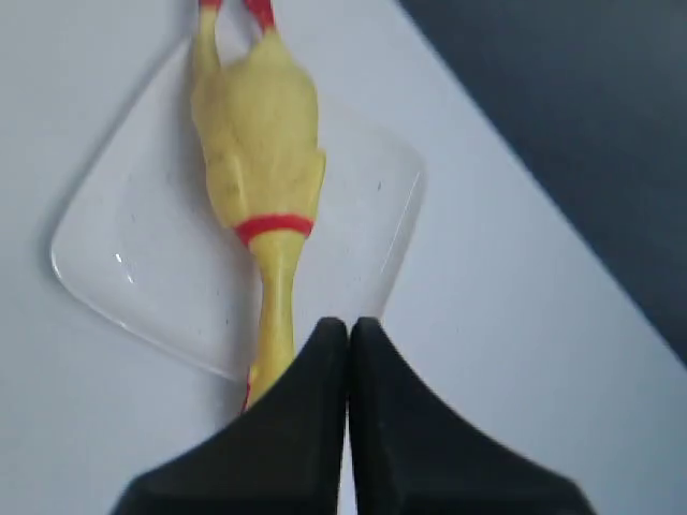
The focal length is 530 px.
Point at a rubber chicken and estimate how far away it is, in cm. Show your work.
Position in the image: (263, 150)
Opposite edges: (212, 206), (322, 186)
Size in pixels = sqrt((322 - 212)^2 + (206 - 186)^2) = 112 px
True size: about 7.4 cm
Distance from the camera = focal length * true size / size in pixels = 530 * 7.4 / 112 = 35.0 cm
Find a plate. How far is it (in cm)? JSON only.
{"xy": [129, 247], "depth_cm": 37.4}
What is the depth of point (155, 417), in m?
0.362
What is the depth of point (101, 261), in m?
0.366
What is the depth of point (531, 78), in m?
0.747
